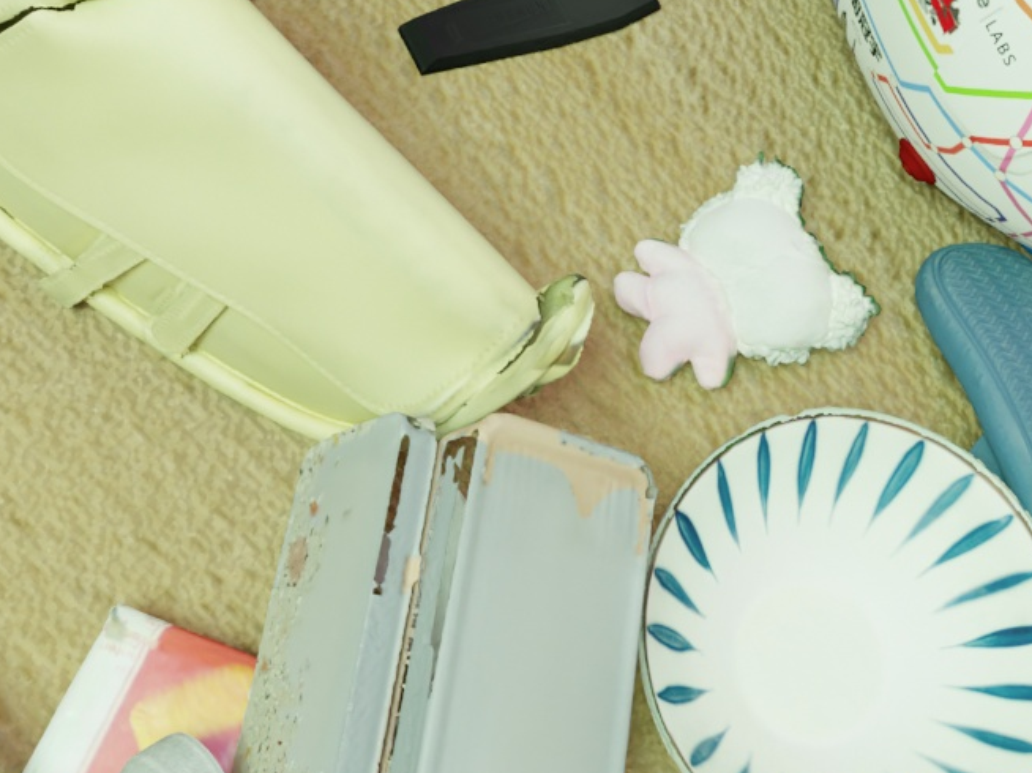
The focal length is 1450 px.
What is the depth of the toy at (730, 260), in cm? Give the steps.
Endpoints: (638, 358), (821, 248)
Real size ≈ 9.3 cm
Size in pixels = √((821 - 638)² + (358 - 248)²) = 214 px
Depth = focal length · real size / size in pixels = 1450 · 9.3 / 214 = 63.0 cm
